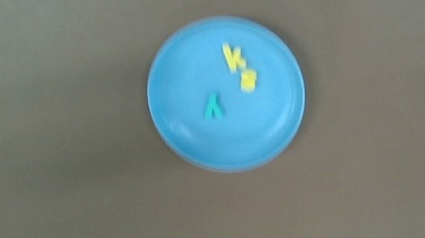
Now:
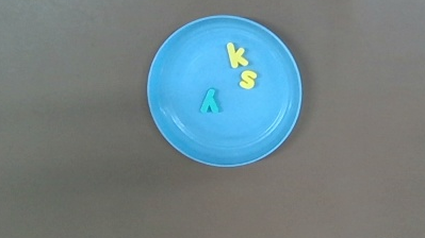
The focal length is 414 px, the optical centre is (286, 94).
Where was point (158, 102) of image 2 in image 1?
[160, 113]
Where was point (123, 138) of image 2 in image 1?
[131, 151]
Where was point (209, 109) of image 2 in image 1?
[213, 114]
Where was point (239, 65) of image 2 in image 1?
[237, 66]
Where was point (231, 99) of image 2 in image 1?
[234, 102]
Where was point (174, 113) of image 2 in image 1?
[178, 121]
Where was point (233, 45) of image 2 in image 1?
[229, 46]
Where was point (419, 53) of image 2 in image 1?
[420, 32]
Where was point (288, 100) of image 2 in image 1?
[291, 95]
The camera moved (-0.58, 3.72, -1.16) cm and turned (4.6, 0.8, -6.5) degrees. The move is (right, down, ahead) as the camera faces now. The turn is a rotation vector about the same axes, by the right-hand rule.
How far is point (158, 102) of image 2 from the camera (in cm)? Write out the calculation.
Match in image 1: (160, 113)
Lens distortion: small
With the camera's turn undone = (160, 113) rotated by (-4.6, -0.8, 6.5) degrees = (150, 132)
Disparity in y = 132 - 102 = 30 px
Pixels from centre = 132 - 94 = 38 px
Depth = (focal length * move down - pixels from centre * move ahead) / disparity = (414 * 3.72 - 38 * (-1.16)) / 30 = (1540.08 - (-44.08)) / 30 = 1584.16 / 30 = 52.8 cm
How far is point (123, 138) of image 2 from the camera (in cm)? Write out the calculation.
Match in image 1: (131, 151)
Lens distortion: small
With the camera's turn undone = (131, 151) rotated by (-4.6, -0.8, 6.5) degrees = (115, 167)
Disparity in y = 167 - 138 = 29 px
Pixels from centre = 167 - 94 = 73 px
Depth = (focal length * move down - pixels from centre * move ahead) / disparity = (414 * 3.72 - 73 * (-1.16)) / 29 = (1540.08 - (-84.68)) / 29 = 1624.76 / 29 = 56.0 cm
